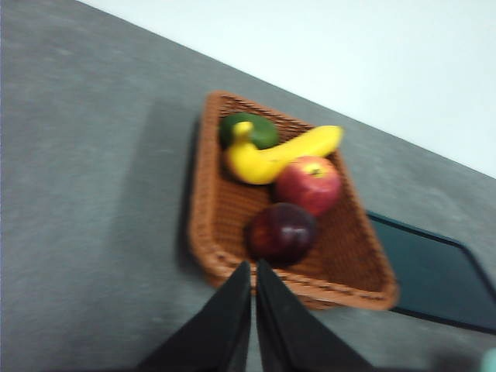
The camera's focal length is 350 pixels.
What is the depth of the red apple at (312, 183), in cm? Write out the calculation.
Real size ≈ 6.9 cm
Edges: (282, 170), (340, 196)
Size in pixels = √((340 - 282)² + (196 - 170)²) = 64 px
Distance from the camera = focal length · real size / size in pixels = 350 · 6.9 / 64 = 37.7 cm
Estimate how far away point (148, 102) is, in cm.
48.5
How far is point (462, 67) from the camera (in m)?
0.76
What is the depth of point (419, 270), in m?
0.47
